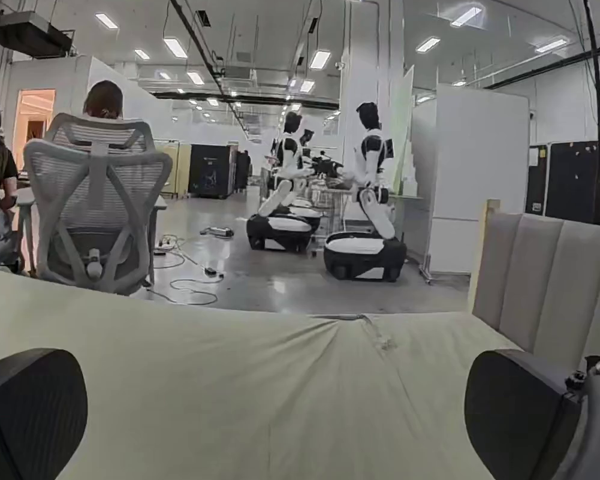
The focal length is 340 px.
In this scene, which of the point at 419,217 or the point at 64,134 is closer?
the point at 64,134

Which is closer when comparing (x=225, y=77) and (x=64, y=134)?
(x=64, y=134)

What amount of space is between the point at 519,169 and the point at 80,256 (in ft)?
10.958

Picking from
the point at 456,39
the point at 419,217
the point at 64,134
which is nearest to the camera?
the point at 64,134

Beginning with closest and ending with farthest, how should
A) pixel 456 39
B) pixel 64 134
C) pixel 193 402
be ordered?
pixel 193 402 < pixel 64 134 < pixel 456 39

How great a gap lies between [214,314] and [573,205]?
398.5 centimetres

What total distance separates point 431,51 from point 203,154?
542.1 centimetres

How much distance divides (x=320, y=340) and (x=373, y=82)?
5532 mm

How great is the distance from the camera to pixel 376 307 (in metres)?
2.308

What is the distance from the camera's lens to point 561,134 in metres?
5.306

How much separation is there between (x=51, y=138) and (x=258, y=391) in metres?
0.933

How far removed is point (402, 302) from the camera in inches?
95.77

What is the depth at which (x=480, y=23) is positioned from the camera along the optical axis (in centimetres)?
561.7

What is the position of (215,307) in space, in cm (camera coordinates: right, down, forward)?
(-52.7, 43.4, 210.4)

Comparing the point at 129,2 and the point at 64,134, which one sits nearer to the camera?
the point at 64,134

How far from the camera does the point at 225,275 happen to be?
2742 millimetres

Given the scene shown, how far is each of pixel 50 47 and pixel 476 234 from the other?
25.307 ft

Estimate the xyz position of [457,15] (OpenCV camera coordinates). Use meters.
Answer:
(3.386, -4.495, 5.547)

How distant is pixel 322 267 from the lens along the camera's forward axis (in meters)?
3.231

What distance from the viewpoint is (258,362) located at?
2.398 feet

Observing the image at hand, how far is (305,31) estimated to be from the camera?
20.138ft

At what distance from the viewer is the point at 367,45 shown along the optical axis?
523.6 cm

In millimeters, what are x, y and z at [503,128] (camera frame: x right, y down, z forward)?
(1878, -938, 2646)
